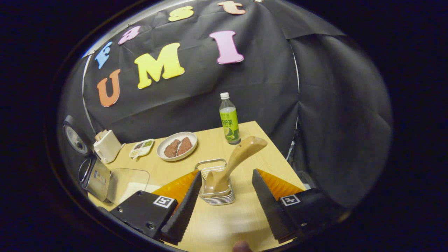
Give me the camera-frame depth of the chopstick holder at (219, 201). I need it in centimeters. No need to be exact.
19cm
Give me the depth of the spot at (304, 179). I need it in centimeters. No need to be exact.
78cm
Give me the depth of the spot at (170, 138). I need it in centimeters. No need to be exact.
54cm
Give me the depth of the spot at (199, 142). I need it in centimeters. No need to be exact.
50cm
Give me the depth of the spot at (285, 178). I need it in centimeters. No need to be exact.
24cm
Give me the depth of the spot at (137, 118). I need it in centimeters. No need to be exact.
64cm
